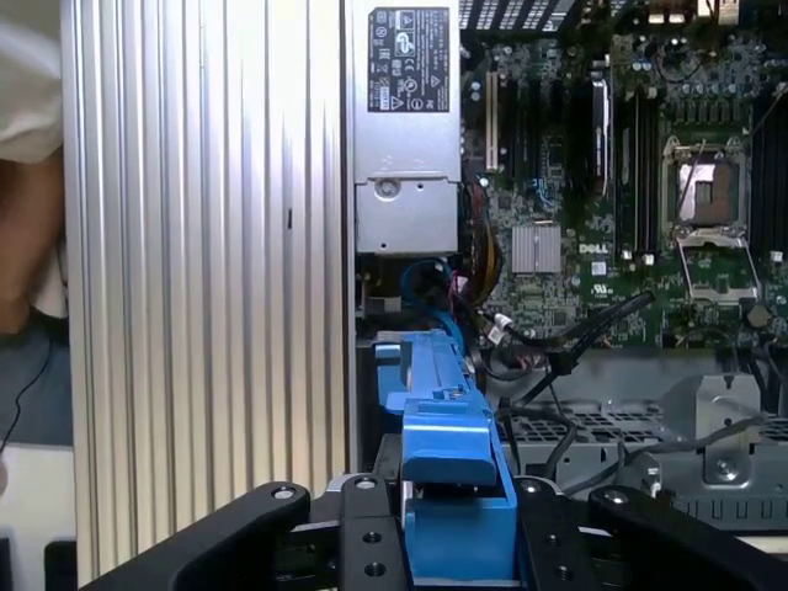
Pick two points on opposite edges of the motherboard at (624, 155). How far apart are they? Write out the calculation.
True size ≈ 28.1 cm
Endpoints: (624, 27), (624, 346)
Apparent size = 346 - 27 = 319 px
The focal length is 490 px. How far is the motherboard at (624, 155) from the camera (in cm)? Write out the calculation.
Depth = focal length · true size / apparent size = 490 · 28.1 / 319 = 43.2 cm
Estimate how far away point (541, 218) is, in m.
0.439
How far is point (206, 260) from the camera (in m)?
0.471
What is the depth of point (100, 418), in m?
0.475
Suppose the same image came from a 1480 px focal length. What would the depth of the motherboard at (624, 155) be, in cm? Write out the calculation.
Depth = focal length · true size / apparent size = 1480 · 28.1 / 319 = 130.4 cm
